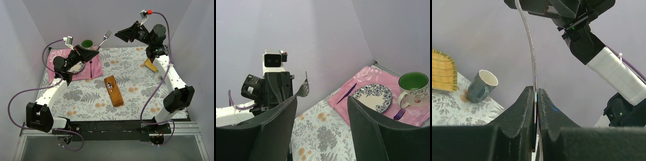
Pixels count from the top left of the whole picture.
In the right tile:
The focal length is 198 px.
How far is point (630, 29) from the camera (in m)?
0.711
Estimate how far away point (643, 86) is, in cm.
45.1
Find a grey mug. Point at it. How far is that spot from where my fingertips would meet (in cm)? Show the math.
Where the fingertips would meet: pixel (535, 92), depth ~ 14.9 cm
Grey mug: pixel (480, 86), depth ~ 69.5 cm
Forward = object depth - fingertip depth = 69.5 - 14.9 = 54.6 cm
Right of the fingertips ~ -19.6 cm
Down from the fingertips ~ 4.6 cm
Distance = sqrt(forward**2 + right**2 + down**2) = sqrt(54.6**2 + (-19.6)**2 + 4.6**2) = 58.2 cm
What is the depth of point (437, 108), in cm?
61.2
